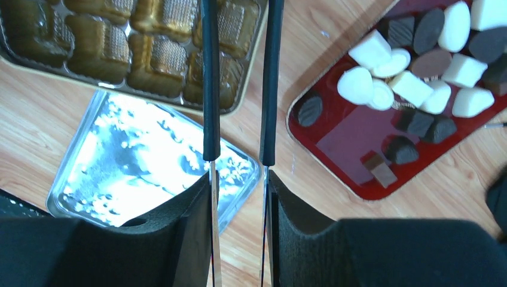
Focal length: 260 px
Was the camera aimed too far right to have the chocolate located at [412, 84] centred? no
If the photo were flipped horizontally, which side would the red tray located at [353, 143] be on, right or left? left
To group a napkin with the red tray located at [353, 143], which side of the photo, left or right, should it be placed on? right
